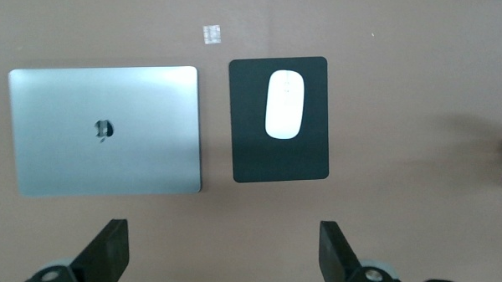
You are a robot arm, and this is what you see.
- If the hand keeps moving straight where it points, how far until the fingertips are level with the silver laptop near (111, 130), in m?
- approx. 0.365 metres
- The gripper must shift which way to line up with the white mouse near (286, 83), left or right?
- right
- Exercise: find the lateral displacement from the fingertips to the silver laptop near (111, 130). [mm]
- left: 209 millimetres
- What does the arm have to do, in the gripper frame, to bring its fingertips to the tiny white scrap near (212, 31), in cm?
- left: 4.4 centimetres / up: 15.1 centimetres / forward: 37.7 centimetres
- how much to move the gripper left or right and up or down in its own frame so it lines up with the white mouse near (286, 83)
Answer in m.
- right: 0.078 metres / up: 0.066 metres
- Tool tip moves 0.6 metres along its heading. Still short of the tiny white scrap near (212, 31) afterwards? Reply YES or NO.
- NO
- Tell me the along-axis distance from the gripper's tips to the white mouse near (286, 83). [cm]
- approx. 37.9 centimetres
